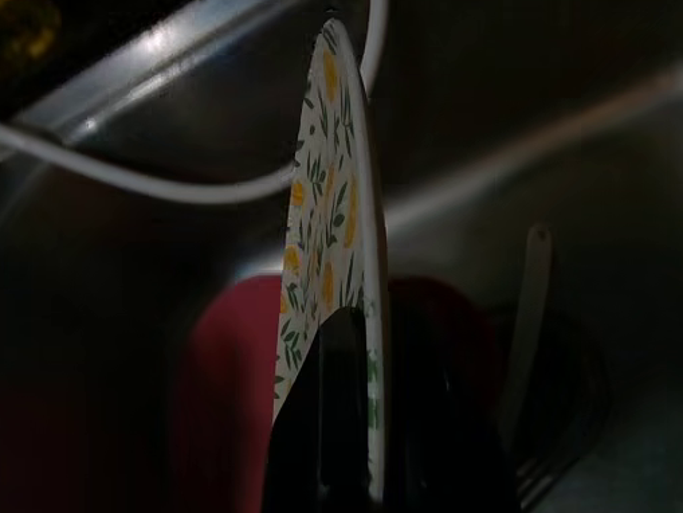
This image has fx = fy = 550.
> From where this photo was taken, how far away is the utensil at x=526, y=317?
34.1 centimeters
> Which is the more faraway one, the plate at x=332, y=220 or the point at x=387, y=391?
The plate at x=332, y=220
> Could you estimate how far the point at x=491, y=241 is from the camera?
37.2 centimeters
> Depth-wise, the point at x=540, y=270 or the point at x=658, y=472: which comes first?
The point at x=658, y=472
